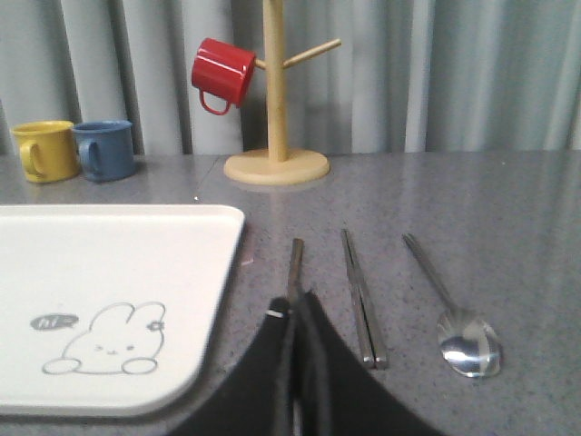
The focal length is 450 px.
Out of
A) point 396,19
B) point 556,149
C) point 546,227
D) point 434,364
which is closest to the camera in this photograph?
point 434,364

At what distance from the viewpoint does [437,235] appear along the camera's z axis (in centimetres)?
42.3

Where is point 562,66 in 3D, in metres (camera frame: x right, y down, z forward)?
(0.399, -0.204, 0.654)

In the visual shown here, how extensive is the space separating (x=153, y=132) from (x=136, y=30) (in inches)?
5.81

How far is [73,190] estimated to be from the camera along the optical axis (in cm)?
56.4

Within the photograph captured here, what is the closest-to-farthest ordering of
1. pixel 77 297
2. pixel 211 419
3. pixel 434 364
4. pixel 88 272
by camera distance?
pixel 211 419
pixel 434 364
pixel 77 297
pixel 88 272

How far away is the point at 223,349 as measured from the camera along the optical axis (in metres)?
0.28

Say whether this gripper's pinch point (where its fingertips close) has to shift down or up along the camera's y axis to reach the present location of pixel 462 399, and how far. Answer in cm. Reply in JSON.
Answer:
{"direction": "down", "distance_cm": 6.9}

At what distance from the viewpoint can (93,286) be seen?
0.35m

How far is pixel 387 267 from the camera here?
36.8 centimetres

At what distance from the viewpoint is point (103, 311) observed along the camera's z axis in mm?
316

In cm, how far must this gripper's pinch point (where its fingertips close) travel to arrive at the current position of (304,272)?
24.8

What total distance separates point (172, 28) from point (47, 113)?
236 millimetres

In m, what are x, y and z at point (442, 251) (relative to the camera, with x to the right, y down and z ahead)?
(0.136, 0.038, 0.395)

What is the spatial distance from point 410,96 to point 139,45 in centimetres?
40.8

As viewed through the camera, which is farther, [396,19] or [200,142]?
[200,142]

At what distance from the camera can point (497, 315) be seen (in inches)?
12.01

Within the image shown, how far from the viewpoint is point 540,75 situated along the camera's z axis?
0.67 m

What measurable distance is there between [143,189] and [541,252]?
1.449ft

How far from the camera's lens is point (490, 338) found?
27.8cm

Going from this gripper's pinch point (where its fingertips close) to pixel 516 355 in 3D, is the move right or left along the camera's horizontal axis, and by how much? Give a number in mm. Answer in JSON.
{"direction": "right", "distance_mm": 133}

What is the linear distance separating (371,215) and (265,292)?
0.594 ft

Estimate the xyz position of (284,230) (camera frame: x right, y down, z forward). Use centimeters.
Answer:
(-0.3, 2.2, 44.0)

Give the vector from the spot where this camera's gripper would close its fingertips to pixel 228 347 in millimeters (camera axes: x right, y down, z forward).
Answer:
(-40, 55, 162)

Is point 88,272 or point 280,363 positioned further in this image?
point 88,272

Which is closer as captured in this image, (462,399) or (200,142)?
(462,399)

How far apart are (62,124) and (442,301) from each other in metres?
0.54
